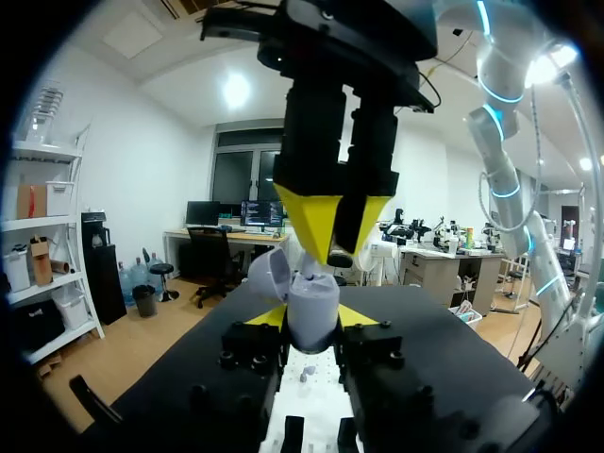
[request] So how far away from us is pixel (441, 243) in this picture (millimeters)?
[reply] Somewhere near 1900 millimeters.
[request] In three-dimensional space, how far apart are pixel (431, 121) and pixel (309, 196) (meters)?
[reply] I get 3.172 meters.
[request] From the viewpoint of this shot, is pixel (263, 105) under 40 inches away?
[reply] no
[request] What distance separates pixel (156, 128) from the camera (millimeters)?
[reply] 1720 millimeters or so.
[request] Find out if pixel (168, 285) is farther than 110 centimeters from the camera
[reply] yes
